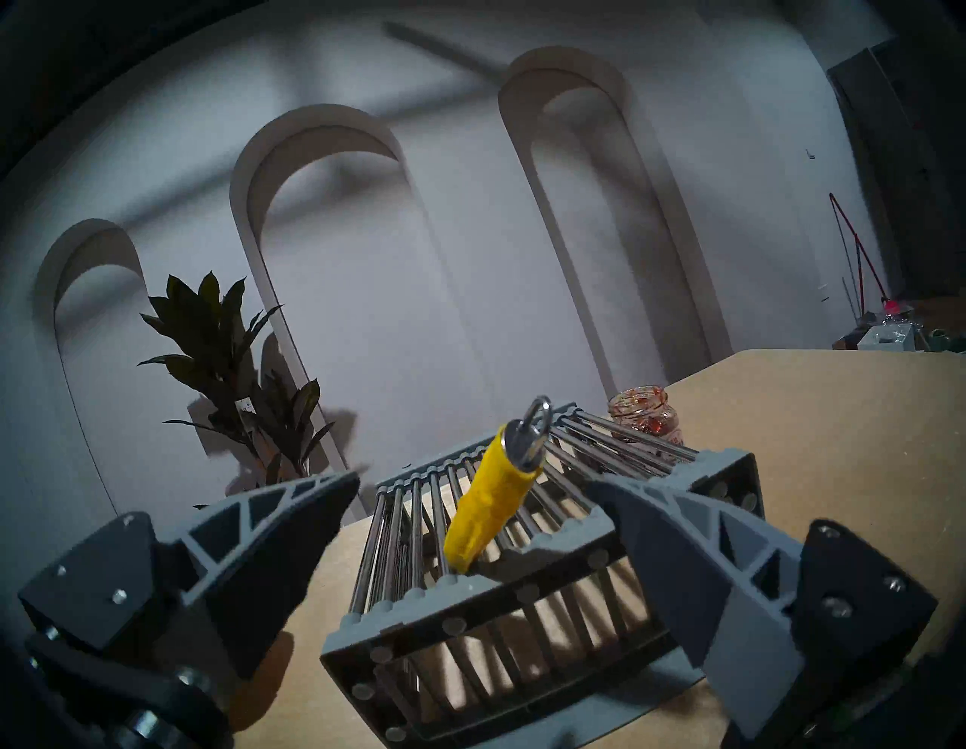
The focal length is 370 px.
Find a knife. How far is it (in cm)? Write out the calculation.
Position in the image: (488, 501)
Endpoints: (476, 470), (524, 500)
Size in the image = √((524 - 476)² + (500 - 470)²) = 57 px
Real size ≈ 1.8 cm
Distance from the camera = focal length · real size / size in the image = 370 · 1.8 / 57 = 11.7 cm
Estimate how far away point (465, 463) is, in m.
0.333
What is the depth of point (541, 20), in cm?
160.4
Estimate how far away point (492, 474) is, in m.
0.113
